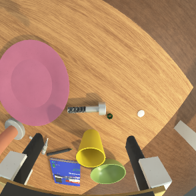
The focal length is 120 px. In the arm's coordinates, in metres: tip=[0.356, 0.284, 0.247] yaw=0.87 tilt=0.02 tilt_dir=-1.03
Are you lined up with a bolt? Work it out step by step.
Bolt: pixel (89, 109)
Where the gripper would land: (89, 94)
Offset right in the image ≈ 0.001 m
Offset up in the image ≈ -0.033 m
Image right, in the arm's axes = (cos(yaw), sin(yaw)) = (cos(0.87), sin(0.87)) = (0.645, 0.764)
Image up, in the arm's axes = (-sin(yaw), cos(yaw)) = (-0.764, 0.645)
Move = offset right × image right + offset up × image up = 0.001 × (0.645, 0.764) + (-0.033) × (-0.764, 0.645) = (0.026, -0.021) m
Target = tip + move = (0.356, 0.284) + (0.026, -0.021) = (0.382, 0.263) m
Distance to move = √(0.026² + (-0.021)²) = 0.033 m
Lined up (within 0.02 m)? 0.033 ≥ 0.02, so no
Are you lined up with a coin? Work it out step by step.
Coin: pixel (140, 113)
Where the gripper would land: (89, 94)
Offset right in the image ≈ 0.165 m
Offset up in the image ≈ -0.059 m
Image right, in the arm's axes = (cos(yaw), sin(yaw)) = (cos(0.87), sin(0.87)) = (0.645, 0.764)
Image up, in the arm's axes = (-sin(yaw), cos(yaw)) = (-0.764, 0.645)
Move = offset right × image right + offset up × image up = 0.165 × (0.645, 0.764) + (-0.059) × (-0.764, 0.645) = (0.152, 0.088) m
Target = tip + move = (0.356, 0.284) + (0.152, 0.088) = (0.508, 0.372) m
Distance to move = √(0.152² + 0.088²) = 0.176 m
Lined up (within 0.02 m)? 0.176 ≥ 0.02, so no
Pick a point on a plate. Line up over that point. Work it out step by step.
Plate: pixel (32, 83)
Where the gripper would land: (89, 94)
Offset right in the image ≈ -0.176 m
Offset up in the image ≈ 0.038 m
Image right, in the arm's axes = (cos(yaw), sin(yaw)) = (cos(0.87), sin(0.87)) = (0.645, 0.764)
Image up, in the arm's axes = (-sin(yaw), cos(yaw)) = (-0.764, 0.645)
Move = offset right × image right + offset up × image up = -0.176 × (0.645, 0.764) + 0.038 × (-0.764, 0.645) = (-0.143, -0.110) m
Target = tip + move = (0.356, 0.284) + (-0.143, -0.110) = (0.213, 0.174) m
Distance to move = √((-0.143)² + (-0.110)²) = 0.180 m
Lined up already (within 0.02 m)? 0.180 ≥ 0.02, so no
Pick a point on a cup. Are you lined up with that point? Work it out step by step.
Cup: pixel (91, 154)
Where the gripper would land: (89, 94)
Offset right in the image ≈ 0.006 m
Offset up in the image ≈ -0.174 m
Image right, in the arm's axes = (cos(yaw), sin(yaw)) = (cos(0.87), sin(0.87)) = (0.645, 0.764)
Image up, in the arm's axes = (-sin(yaw), cos(yaw)) = (-0.764, 0.645)
Move = offset right × image right + offset up × image up = 0.006 × (0.645, 0.764) + (-0.174) × (-0.764, 0.645) = (0.137, -0.108) m
Target = tip + move = (0.356, 0.284) + (0.137, -0.108) = (0.493, 0.176) m
Distance to move = √(0.137² + (-0.108)²) = 0.174 m
Lined up (within 0.02 m)? 0.174 ≥ 0.02, so no
